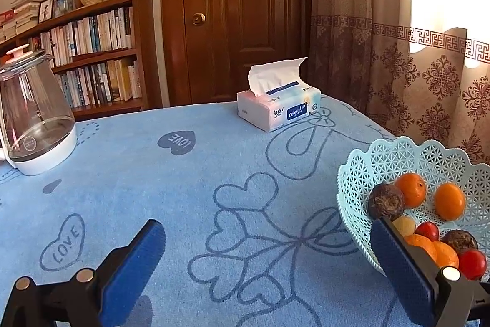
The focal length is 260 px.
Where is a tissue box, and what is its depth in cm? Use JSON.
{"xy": [287, 104], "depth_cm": 41.7}
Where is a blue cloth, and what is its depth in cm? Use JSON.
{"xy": [262, 279], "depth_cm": 19.2}
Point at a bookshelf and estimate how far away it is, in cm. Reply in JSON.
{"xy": [144, 51], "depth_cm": 104.9}
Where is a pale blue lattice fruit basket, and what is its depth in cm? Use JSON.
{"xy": [426, 160], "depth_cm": 27.7}
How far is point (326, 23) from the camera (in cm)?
100.8
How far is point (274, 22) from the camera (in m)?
1.267
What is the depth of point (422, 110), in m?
0.727
